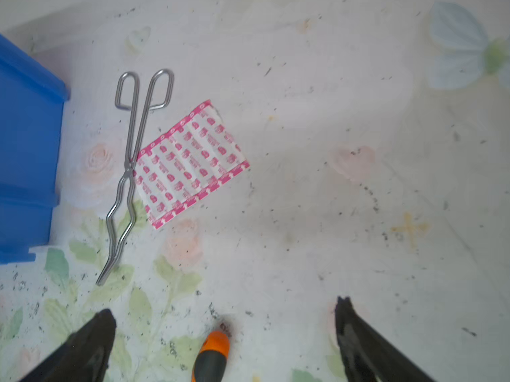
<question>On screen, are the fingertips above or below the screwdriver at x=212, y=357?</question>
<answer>above</answer>
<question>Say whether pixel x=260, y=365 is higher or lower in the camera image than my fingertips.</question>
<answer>lower</answer>
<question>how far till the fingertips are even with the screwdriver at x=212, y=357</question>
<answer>approximately 44 mm</answer>
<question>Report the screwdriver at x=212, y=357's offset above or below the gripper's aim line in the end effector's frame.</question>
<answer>down: 109 mm</answer>
